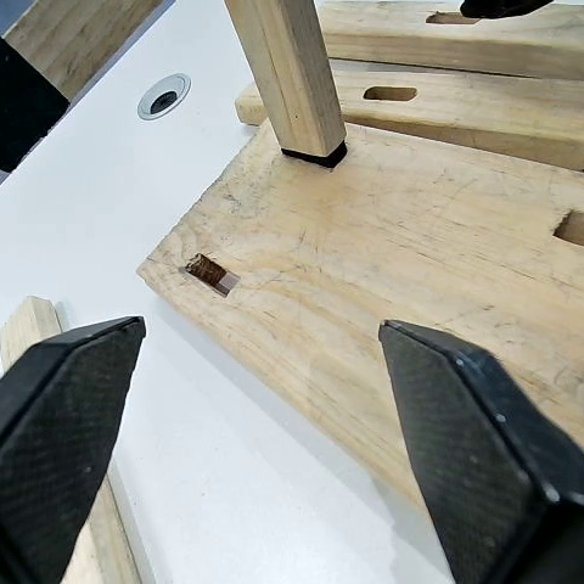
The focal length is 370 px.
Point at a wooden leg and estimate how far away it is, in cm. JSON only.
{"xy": [279, 31], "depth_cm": 14.7}
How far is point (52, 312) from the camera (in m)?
0.255
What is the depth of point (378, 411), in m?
0.131
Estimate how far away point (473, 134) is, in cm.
17.3
